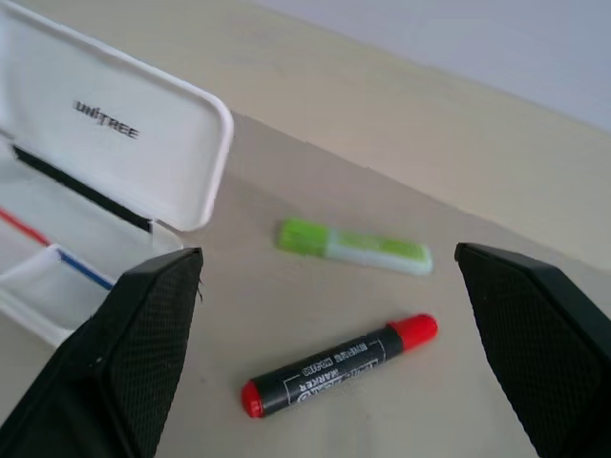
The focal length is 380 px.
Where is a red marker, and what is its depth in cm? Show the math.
Location: (338, 367)
Edges: (332, 348), (346, 380)
Size in pixels = sqrt((346 - 332)^2 + (380 - 348)^2) = 35 px
True size: about 1.9 cm
Depth = focal length * true size / size in pixels = 380 * 1.9 / 35 = 20.6 cm
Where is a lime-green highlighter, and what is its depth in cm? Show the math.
Location: (354, 246)
Edges: (352, 262), (358, 233)
Size in pixels = sqrt((358 - 352)^2 + (262 - 233)^2) = 30 px
True size: about 2.2 cm
Depth = focal length * true size / size in pixels = 380 * 2.2 / 30 = 27.9 cm
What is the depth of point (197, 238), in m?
0.265
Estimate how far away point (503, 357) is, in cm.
7.9
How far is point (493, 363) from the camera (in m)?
0.083
